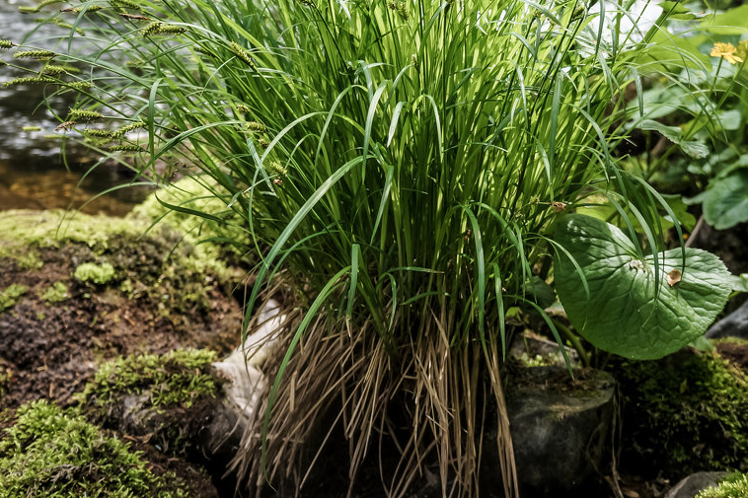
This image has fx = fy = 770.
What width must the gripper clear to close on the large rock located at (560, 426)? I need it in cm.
about 12.0 centimetres
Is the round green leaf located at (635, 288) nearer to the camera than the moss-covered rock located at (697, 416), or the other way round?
the round green leaf
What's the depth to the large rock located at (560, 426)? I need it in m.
about 0.743 metres
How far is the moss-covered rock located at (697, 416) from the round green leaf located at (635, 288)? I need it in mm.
about 231 millimetres
